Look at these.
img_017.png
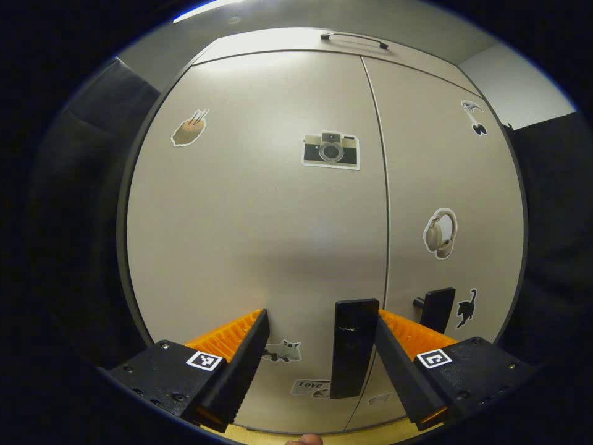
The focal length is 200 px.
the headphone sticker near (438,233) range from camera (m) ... 0.162
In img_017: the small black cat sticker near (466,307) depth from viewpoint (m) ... 0.153
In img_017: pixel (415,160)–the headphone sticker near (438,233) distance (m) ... 0.090
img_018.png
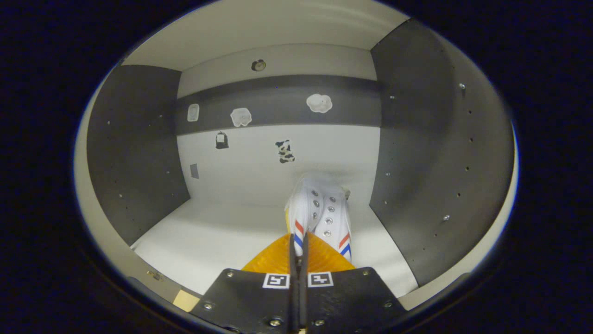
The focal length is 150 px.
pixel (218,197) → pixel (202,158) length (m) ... 0.118
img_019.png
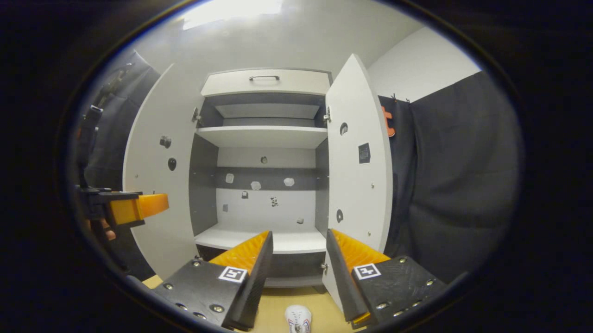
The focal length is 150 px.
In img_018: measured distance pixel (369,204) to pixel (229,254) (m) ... 0.318
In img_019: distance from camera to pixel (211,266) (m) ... 0.063
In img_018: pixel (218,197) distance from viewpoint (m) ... 0.336
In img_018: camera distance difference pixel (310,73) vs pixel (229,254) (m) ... 0.052
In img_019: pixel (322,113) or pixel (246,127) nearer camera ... pixel (246,127)
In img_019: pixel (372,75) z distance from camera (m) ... 1.652
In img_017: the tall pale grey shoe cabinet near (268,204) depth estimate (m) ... 0.162
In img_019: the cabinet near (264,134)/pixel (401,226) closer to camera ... cabinet near (264,134)
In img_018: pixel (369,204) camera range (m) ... 0.321
